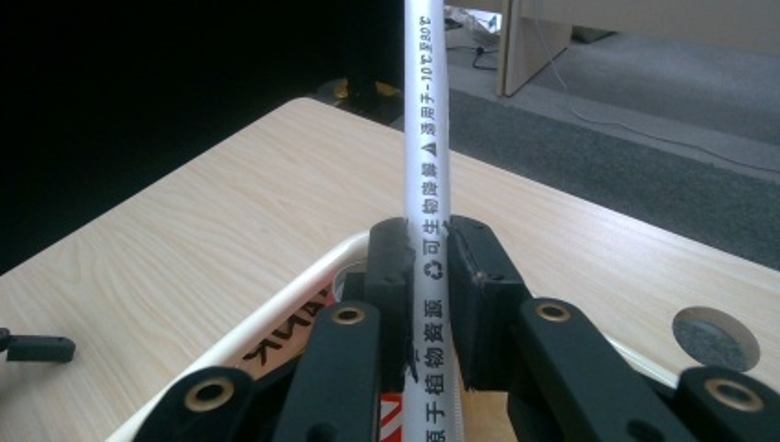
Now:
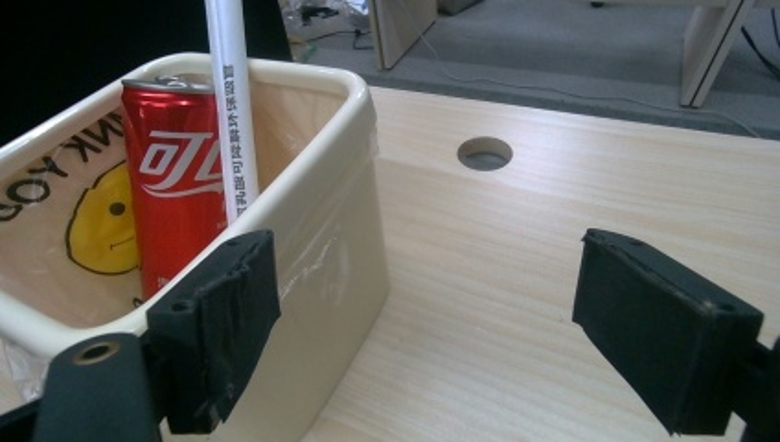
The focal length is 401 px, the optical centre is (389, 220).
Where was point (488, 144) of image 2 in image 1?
[710, 315]
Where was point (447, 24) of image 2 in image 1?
[580, 53]
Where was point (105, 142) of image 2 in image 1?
[294, 335]
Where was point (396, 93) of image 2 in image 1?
[580, 204]
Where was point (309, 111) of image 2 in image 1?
hidden
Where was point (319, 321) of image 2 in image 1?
out of view
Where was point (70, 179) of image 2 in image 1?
hidden
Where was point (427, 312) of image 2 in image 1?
out of view
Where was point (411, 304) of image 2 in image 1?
out of view
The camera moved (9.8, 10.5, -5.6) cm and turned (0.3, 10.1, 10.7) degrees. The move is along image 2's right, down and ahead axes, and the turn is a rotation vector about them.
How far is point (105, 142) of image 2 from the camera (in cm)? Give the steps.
Same point in image 1: (294, 335)
Lens distortion: small
Corrected for the turn = (294, 335) rotated by (-0.3, -10.1, -10.7) degrees = (241, 367)
Shift in y = 367 - 142 = 225 px
Pixels from centre = 367 - 220 = 147 px
Depth = (focal length * move down - pixels from centre * move ahead) / shift = (401 * 10.5 - 147 * (-5.6)) / 225 = (4210.5 - (-823.2)) / 225 = 5033.7 / 225 = 22.4 cm
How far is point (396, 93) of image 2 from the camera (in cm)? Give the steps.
Same point in image 1: (580, 204)
Lens distortion: small
Corrected for the turn = (580, 204) rotated by (-0.3, -10.1, -10.7) degrees = (494, 180)
Shift in x = 494 - 396 = 98 px
Pixels from centre = 494 - 389 = 105 px
Depth = (focal length * move right - pixels from centre * move ahead) / shift = (401 * 9.8 - 105 * (-5.6)) / 98 = (3929.8 - (-588)) / 98 = 4517.8 / 98 = 46.1 cm
